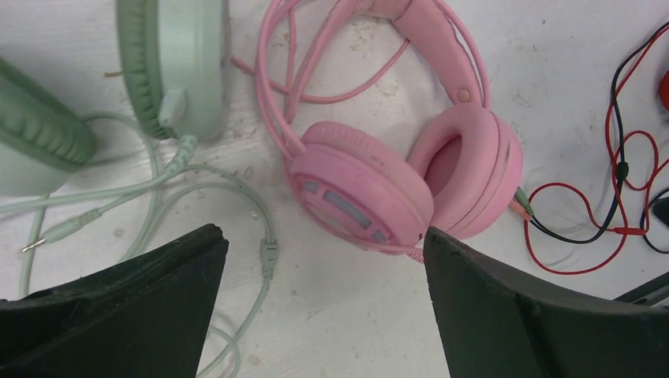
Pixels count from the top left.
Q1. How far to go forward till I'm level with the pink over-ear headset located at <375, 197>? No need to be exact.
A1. 4 cm

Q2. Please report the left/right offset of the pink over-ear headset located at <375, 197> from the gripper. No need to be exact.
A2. Right: 3 cm

